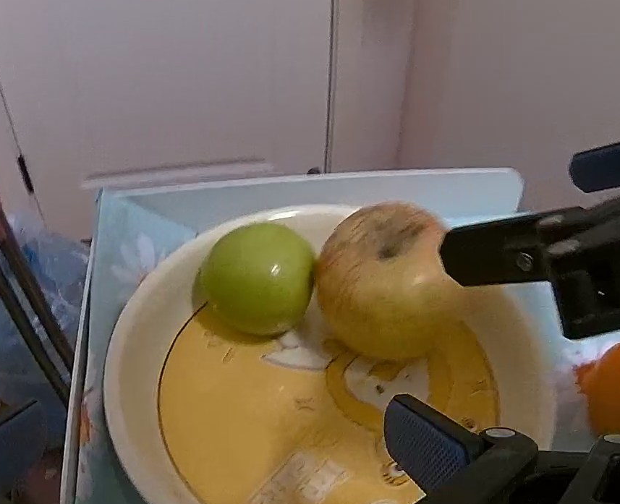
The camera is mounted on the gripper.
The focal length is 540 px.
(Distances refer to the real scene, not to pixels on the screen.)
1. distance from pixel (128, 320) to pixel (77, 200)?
1191 mm.
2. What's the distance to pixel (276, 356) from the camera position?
261 mm.
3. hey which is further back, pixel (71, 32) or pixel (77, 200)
Pixel (77, 200).
